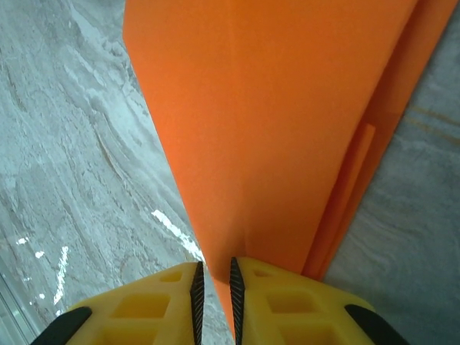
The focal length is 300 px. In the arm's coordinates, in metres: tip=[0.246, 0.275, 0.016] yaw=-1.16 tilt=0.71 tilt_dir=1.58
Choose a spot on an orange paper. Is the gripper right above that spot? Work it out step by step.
Orange paper: pixel (275, 91)
Spot straight below the gripper: (226, 268)
Error right in the image ≈ 0.018 m
Error up in the image ≈ 0.056 m
Image right, in the arm's axes = (cos(yaw), sin(yaw)) = (cos(-1.16), sin(-1.16)) = (0.399, -0.917)
Image up, in the arm's axes = (-sin(yaw), cos(yaw)) = (0.917, 0.399)
Move = error right × image right + error up × image up = 0.018 × (0.399, -0.917) + 0.056 × (0.917, 0.399) = (0.059, 0.006) m
Goal = tip + move = (0.246, 0.275) + (0.059, 0.006) = (0.305, 0.281) m
Distance to move = √(0.059² + 0.006²) = 0.059 m
Lined up (within 0.02 m)? 0.059 ≥ 0.02, so no
